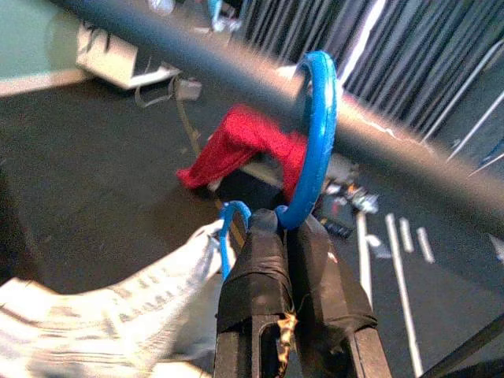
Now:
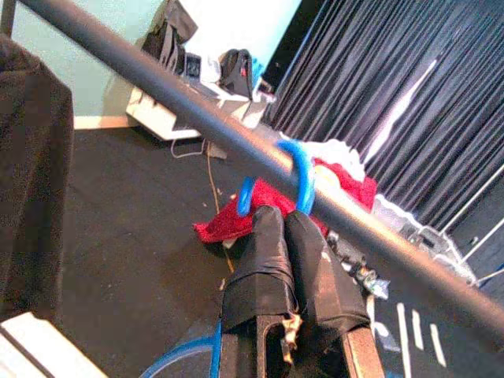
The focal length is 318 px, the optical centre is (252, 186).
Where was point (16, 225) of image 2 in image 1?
out of view
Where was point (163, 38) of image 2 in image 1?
out of view
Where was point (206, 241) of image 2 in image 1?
[191, 186]
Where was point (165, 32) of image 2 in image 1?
out of view
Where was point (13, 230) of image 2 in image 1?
out of view
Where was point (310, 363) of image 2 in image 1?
on the gripper
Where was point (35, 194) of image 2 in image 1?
out of view
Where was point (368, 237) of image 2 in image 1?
moved
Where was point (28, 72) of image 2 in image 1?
out of view
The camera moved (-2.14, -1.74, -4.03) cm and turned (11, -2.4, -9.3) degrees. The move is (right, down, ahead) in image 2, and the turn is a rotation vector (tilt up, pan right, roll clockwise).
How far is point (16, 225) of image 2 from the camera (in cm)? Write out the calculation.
Same point in image 1: out of view, so can't triangulate
Depth ≈ 44.4 cm
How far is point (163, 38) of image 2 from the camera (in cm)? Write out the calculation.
Same point in image 1: out of view, so can't triangulate
Depth ≈ 170.5 cm
